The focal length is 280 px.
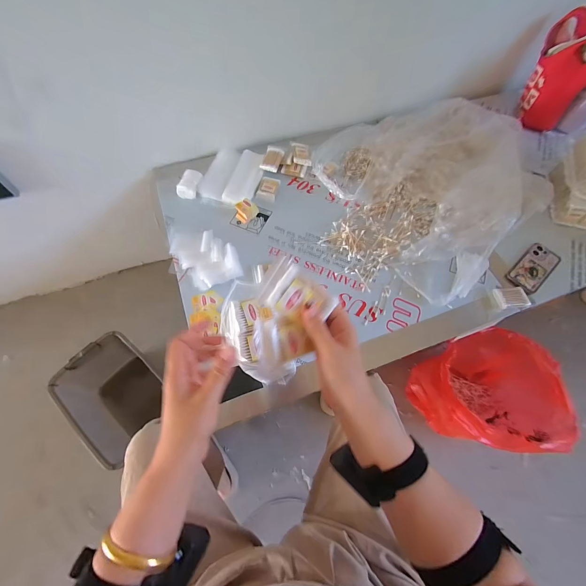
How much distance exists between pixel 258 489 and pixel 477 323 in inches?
32.49

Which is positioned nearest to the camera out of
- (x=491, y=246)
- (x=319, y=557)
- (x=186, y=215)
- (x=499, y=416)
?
(x=319, y=557)

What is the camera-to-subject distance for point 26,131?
69.7 centimetres

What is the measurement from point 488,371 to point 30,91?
1.535 m

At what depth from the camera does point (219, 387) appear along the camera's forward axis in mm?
292

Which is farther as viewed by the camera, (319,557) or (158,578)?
(319,557)

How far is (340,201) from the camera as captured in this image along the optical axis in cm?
82.7

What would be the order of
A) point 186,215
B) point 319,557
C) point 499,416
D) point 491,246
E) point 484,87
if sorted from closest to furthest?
point 319,557, point 491,246, point 186,215, point 499,416, point 484,87

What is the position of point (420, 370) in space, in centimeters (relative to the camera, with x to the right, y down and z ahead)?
(44.6, 27.1, 98.6)

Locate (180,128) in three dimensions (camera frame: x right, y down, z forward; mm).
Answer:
(-339, -494, 845)

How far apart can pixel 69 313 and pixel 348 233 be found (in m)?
1.124

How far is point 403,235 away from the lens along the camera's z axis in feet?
2.458

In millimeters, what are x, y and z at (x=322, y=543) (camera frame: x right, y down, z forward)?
(43, 357, 400)

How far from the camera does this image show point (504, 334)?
2.800 ft

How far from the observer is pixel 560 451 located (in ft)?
2.390

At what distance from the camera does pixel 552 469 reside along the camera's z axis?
3.021ft

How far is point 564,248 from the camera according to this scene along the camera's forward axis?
2.575 feet

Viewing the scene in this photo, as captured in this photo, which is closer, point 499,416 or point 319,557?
point 319,557

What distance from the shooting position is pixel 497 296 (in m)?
0.718

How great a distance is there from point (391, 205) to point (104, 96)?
2.729ft

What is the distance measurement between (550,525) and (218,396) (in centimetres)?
132.4

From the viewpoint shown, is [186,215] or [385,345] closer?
[385,345]

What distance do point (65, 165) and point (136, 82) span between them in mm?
318
